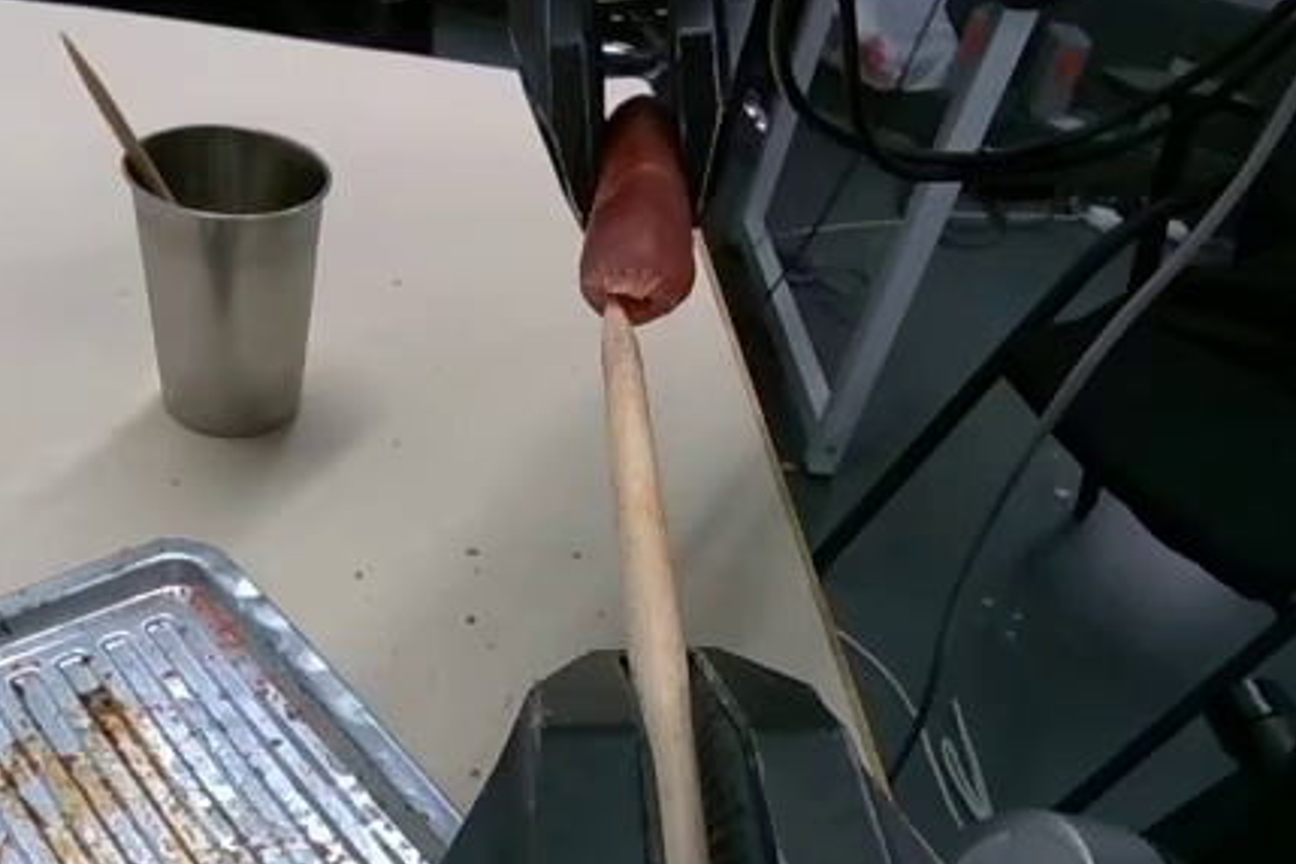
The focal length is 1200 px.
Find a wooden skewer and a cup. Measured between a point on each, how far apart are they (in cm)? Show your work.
Wooden skewer: at (143, 167), depth: about 36.9 cm
Cup: at (225, 252), depth: about 35.8 cm
Difference in the image plane: about 4.1 cm
Depth difference = 36.9 - 35.8 = 1.1 cm
Total distance = sqrt(difference in the image plane^2 + depth difference^2) = sqrt(4.1^2 + 1.1^2) = 4.2 cm
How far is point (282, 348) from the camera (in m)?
0.39
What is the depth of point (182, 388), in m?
0.39
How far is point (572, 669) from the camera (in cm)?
8.7
